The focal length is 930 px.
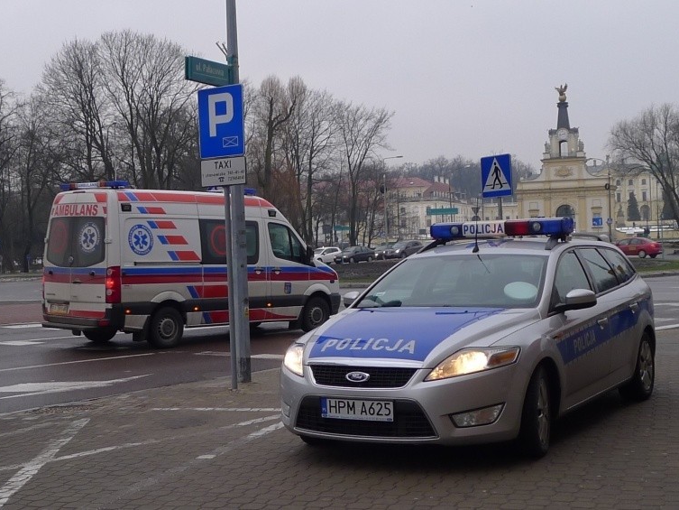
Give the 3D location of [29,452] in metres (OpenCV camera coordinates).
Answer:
(-2.49, 1.59, 7.43)

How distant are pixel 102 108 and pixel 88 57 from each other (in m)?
3.35

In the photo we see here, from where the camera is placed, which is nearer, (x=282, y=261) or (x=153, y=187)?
(x=282, y=261)

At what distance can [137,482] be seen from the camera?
6.30m

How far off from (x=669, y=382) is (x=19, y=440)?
6527 mm

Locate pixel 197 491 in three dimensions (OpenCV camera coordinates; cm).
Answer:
(-92, 154, 602)

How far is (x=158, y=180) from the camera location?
196ft

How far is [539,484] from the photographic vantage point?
579cm

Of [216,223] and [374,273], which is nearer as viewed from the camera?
[216,223]

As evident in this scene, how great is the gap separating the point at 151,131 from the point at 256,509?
54197mm

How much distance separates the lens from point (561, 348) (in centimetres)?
672

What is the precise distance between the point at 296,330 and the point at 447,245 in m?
10.7

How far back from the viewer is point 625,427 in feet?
24.6

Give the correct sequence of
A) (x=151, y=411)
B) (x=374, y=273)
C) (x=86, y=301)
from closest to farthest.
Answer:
(x=151, y=411) < (x=86, y=301) < (x=374, y=273)

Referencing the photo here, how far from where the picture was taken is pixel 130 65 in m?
58.2

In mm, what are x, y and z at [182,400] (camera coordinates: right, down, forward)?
(-1653, 1530, 9740)

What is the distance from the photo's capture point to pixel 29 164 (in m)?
68.9

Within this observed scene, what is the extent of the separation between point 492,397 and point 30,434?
439 cm

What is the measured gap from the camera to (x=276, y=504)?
5615 mm

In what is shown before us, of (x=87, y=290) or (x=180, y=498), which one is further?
(x=87, y=290)

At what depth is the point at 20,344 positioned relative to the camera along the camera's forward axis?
55.5ft

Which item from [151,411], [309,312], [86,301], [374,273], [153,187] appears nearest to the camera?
[151,411]

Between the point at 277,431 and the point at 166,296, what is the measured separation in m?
8.22
